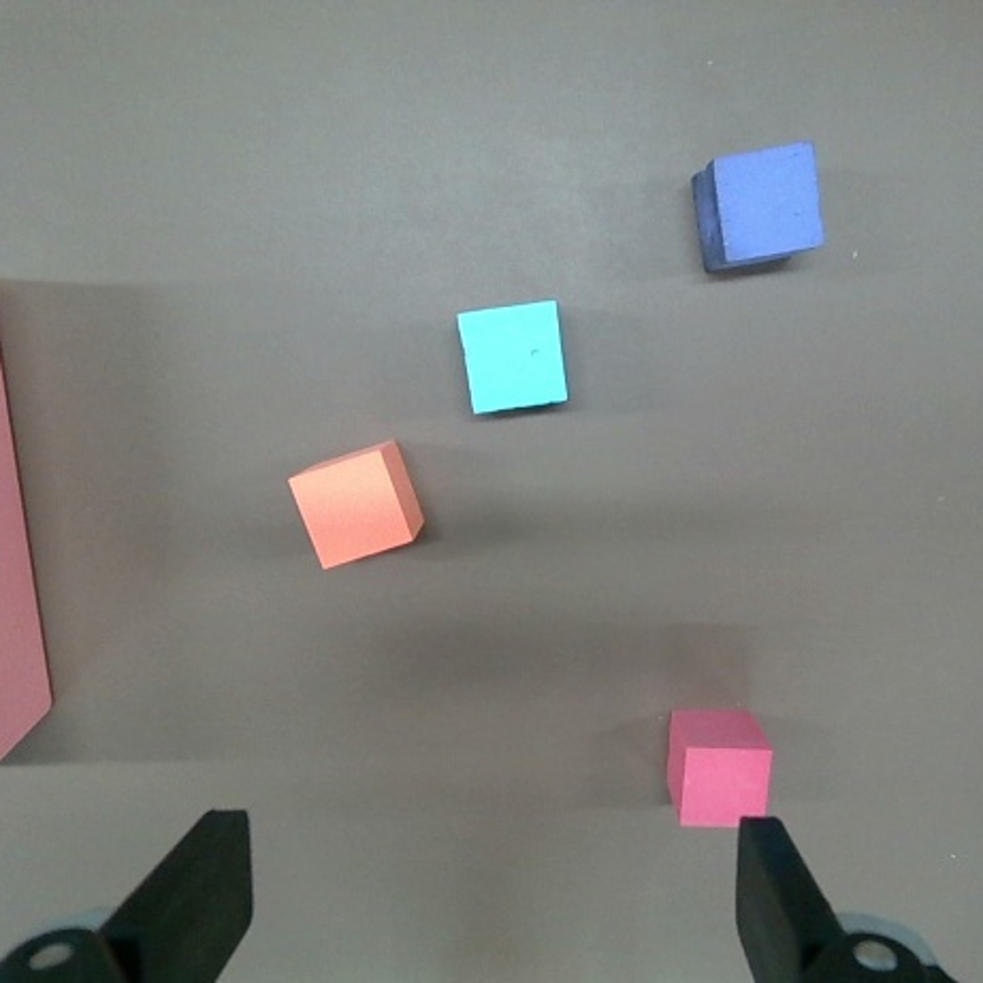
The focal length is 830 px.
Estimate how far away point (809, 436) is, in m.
0.563
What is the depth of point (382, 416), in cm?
55.4
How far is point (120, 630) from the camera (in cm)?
58.2
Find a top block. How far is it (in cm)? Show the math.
Pixel: (753, 197)
Edges: (748, 151), (768, 260)
Apparent size = √((768 - 748)² + (260 - 151)²) = 111 px
Real size ≈ 6.1 cm
Depth = focal length × real size / apparent size = 830 × 6.1 / 111 = 45.6 cm
